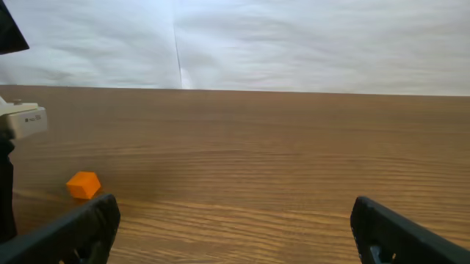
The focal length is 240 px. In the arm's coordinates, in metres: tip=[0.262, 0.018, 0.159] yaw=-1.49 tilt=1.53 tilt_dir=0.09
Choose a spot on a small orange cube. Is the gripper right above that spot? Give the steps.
Small orange cube: at (83, 185)
Spot straight below the gripper: below the image
Error right in the image: about -0.210 m
Error up in the image: about 0.166 m
Image right, in the arm's axes = (cos(yaw), sin(yaw)) = (cos(-1.49), sin(-1.49)) = (0.081, -0.997)
Image up, in the arm's axes = (-sin(yaw), cos(yaw)) = (0.997, 0.081)
Move = error right * image right + error up * image up = -0.210 * (0.081, -0.997) + 0.166 * (0.997, 0.081) = (0.148, 0.223) m
New position = tip + move = (0.262, 0.018) + (0.148, 0.223) = (0.410, 0.241) m
Length of the move = sqrt(0.148^2 + 0.223^2) = 0.268 m
Lined up (within 0.02 m)? 0.268 >= 0.02, so no
